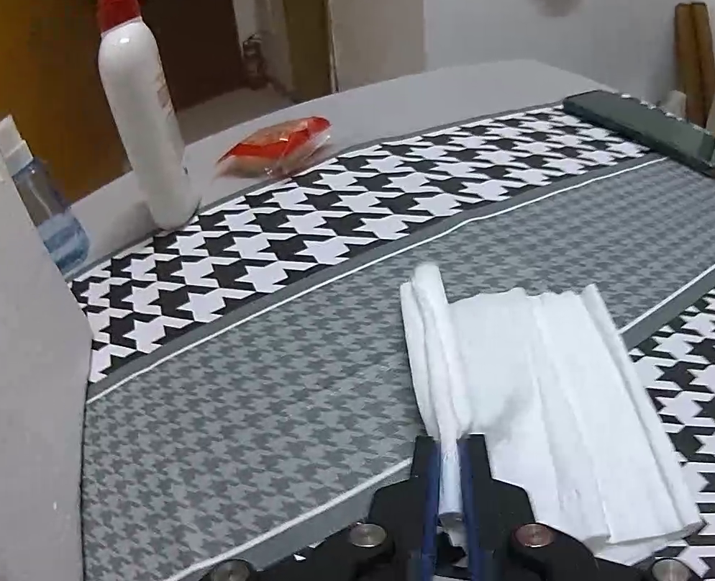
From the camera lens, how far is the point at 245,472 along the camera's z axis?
0.504 ft

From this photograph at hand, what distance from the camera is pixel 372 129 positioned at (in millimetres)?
361

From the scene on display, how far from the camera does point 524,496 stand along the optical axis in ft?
0.265

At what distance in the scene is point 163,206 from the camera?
280 mm

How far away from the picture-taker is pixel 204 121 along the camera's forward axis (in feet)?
9.640

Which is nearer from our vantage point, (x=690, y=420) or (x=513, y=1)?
(x=690, y=420)

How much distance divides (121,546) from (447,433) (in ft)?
0.447

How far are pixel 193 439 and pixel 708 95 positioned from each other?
96.59 inches

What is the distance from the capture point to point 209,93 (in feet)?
11.010

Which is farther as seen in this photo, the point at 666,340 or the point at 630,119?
the point at 630,119

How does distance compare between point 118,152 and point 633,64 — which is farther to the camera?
point 118,152

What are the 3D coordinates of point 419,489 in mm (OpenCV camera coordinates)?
(12, 42, 87)

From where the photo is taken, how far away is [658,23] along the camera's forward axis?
1380 millimetres

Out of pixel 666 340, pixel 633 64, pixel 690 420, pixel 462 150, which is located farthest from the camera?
pixel 633 64

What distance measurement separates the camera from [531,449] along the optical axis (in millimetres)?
129

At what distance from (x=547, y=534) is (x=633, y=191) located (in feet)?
0.864

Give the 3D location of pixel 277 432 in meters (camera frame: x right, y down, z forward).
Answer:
(-0.033, 0.054, 0.165)

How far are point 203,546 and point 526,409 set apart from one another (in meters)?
0.127

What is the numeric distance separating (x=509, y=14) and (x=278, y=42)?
1936 millimetres

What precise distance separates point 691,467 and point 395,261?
168mm

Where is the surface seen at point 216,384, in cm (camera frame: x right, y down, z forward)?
(-6.4, 4.0, 18.8)

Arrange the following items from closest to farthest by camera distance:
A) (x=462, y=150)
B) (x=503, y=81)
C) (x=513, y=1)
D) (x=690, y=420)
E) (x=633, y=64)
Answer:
(x=690, y=420)
(x=462, y=150)
(x=503, y=81)
(x=513, y=1)
(x=633, y=64)

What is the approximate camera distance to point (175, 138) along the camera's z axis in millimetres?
273
